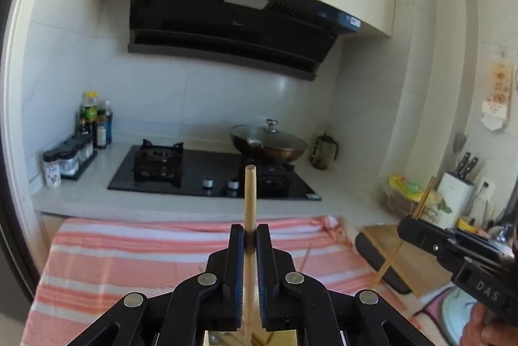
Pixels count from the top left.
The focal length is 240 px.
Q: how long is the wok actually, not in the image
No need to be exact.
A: 29 cm
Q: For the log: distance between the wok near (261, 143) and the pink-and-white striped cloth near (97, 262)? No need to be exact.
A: 61 cm
